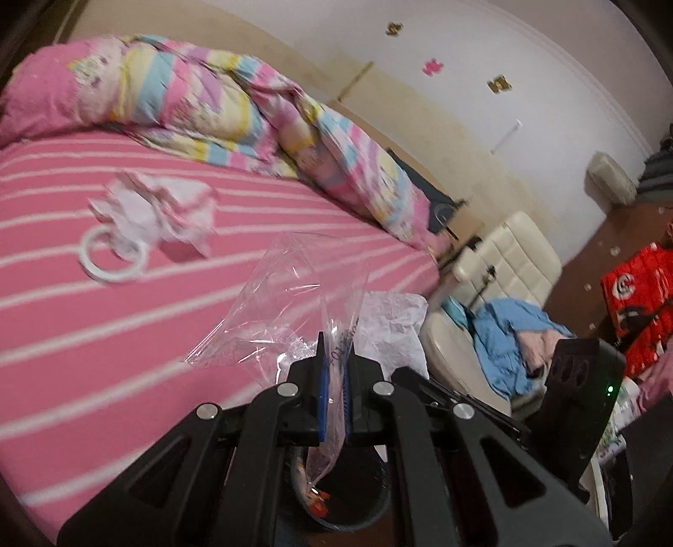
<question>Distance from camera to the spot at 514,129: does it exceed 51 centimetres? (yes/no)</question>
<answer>Yes.</answer>
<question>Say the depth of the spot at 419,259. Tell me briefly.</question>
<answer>Around 107 centimetres.</answer>
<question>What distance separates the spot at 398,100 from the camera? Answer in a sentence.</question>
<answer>The depth is 159 centimetres.</answer>
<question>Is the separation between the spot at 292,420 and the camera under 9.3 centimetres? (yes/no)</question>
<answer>Yes.</answer>
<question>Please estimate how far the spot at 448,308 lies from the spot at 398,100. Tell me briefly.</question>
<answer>Looks like 161 centimetres.</answer>
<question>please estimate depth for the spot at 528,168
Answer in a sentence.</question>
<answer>The depth is 127 centimetres.</answer>
